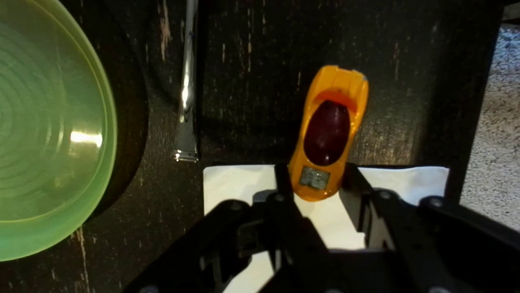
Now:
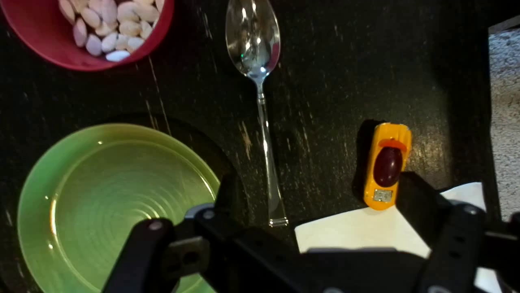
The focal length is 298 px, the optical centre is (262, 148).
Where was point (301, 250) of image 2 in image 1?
[207, 199]
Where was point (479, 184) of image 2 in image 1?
[446, 170]
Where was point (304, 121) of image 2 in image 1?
[252, 25]
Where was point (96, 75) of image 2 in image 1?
out of view
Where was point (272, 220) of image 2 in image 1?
[179, 152]
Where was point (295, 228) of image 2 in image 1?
[205, 169]
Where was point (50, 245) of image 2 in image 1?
out of view
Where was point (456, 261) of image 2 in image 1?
on the gripper
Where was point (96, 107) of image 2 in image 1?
out of view
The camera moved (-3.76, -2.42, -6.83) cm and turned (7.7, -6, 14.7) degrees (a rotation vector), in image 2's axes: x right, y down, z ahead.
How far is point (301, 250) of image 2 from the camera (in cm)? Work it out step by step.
In image 1: (207, 199)
Lens distortion: small
With the camera's turn undone = (207, 199) rotated by (-7.7, 6, -14.7) degrees = (257, 249)
Shift in x = 257 − 301 = -44 px
Pixels from centre = 257 − 262 = -5 px
Depth = (focal length × move right − pixels from centre × move ahead) ÷ shift = (298 × (-3.76) − (-5) × (-6.83)) ÷ (-44) = (-1120.48 − 34.15) ÷ (-44) = -1154.63 ÷ (-44) = 26.2 cm
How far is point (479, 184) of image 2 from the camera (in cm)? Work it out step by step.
In image 1: (446, 170)
Lens distortion: small
With the camera's turn undone = (446, 170) rotated by (-7.7, 6, -14.7) degrees = (499, 158)
Shift in y = 158 − 184 = -26 px
Pixels from centre = 158 − 148 = 10 px
Depth = (focal length × move down − pixels from centre × move ahead) ÷ shift = (298 × (-2.42) − 10 × (-6.83)) ÷ (-26) = (-721.16 − (-68.3)) ÷ (-26) = -652.86 ÷ (-26) = 25.1 cm
